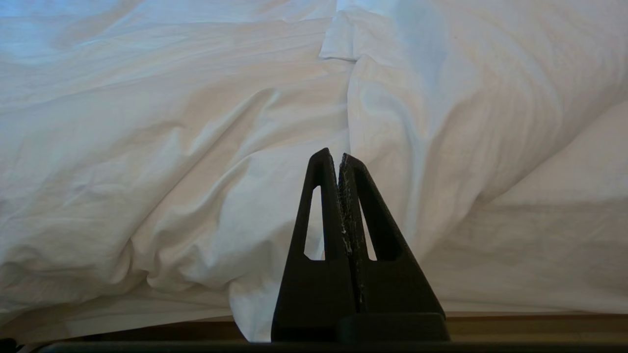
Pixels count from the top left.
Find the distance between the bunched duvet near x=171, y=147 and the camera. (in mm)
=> 292
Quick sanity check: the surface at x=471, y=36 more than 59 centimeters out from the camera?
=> no
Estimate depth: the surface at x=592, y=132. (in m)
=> 0.367
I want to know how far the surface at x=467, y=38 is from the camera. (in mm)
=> 332
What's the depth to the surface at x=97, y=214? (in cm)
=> 27.9
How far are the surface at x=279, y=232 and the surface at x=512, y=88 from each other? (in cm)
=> 25.2
